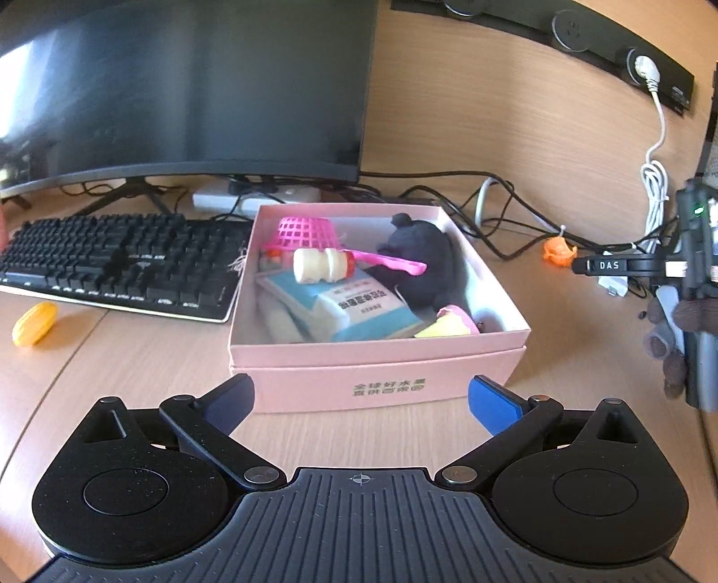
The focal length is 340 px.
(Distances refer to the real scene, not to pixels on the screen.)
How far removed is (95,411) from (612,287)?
541 mm

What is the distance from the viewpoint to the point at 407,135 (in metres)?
0.42

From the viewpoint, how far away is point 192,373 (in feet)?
0.77

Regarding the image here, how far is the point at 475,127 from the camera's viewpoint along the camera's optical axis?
1.301 ft

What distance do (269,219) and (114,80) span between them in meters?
0.29

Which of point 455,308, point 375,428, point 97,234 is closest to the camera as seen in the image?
point 375,428

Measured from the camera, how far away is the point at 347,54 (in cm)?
26.2

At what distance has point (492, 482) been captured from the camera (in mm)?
61

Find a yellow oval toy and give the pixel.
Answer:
(34, 323)

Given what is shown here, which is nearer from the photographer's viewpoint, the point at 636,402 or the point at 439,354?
the point at 439,354

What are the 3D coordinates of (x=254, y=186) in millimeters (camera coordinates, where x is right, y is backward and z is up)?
(-144, -423, 150)

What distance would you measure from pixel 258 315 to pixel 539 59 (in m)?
0.47

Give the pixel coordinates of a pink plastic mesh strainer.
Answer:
[303, 233]

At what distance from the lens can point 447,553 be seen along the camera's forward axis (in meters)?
0.04

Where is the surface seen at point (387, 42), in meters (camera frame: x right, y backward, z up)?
(0.035, -0.340, 0.328)

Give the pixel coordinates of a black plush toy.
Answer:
[426,260]

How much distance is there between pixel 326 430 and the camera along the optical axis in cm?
21.2

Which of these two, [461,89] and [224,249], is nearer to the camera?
[224,249]

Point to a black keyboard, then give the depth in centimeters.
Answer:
(112, 265), 27.6 centimeters

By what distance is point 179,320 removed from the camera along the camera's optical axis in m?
0.28

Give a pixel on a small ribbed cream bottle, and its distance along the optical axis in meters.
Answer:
(321, 266), 0.240 meters

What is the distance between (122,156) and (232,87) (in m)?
0.18

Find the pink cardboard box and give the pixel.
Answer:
(381, 354)
